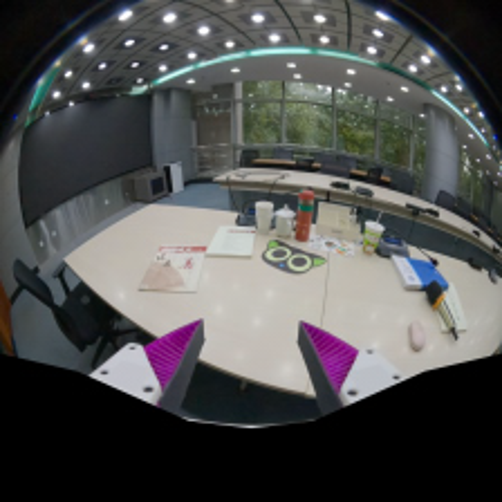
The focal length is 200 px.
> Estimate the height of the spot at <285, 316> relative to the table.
About 0.0 centimeters
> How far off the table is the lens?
About 41.8 centimeters
